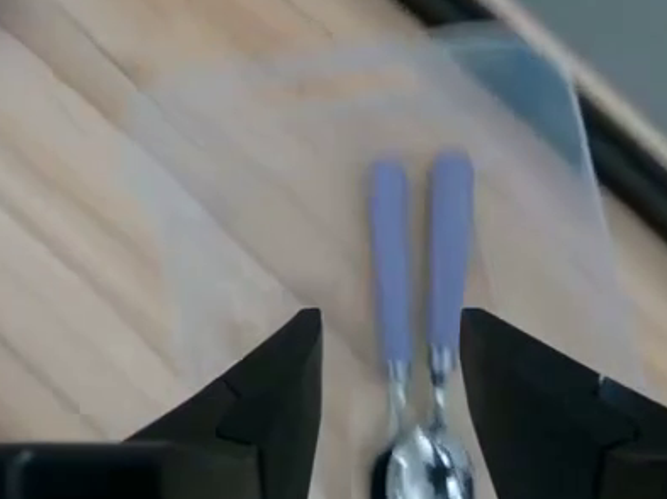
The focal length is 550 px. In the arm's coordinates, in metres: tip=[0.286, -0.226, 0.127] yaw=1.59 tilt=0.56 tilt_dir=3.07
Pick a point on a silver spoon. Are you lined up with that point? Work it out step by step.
Silver spoon: at (428, 477)
Going straight down, the gripper lands at: (354, 337)
Offset right in the picture ≈ 0.032 m
Offset up in the picture ≈ -0.059 m
Picture right, in the arm's axes = (cos(yaw), sin(yaw)) = (cos(1.59), sin(1.59)) = (-0.019, 1.000)
Picture up, in the arm's axes = (-sin(yaw), cos(yaw)) = (-1.000, -0.019)
Move = offset right * picture right + offset up * picture up = 0.032 * (-0.019, 1.000) + (-0.059) * (-1.000, -0.019) = (0.058, 0.033) m
Target = tip + move = (0.286, -0.226) + (0.058, 0.033) = (0.344, -0.193) m
Length of the move = sqrt(0.058^2 + 0.033^2) = 0.067 m
Lined up (within 0.02 m)? 0.067 >= 0.02, so no
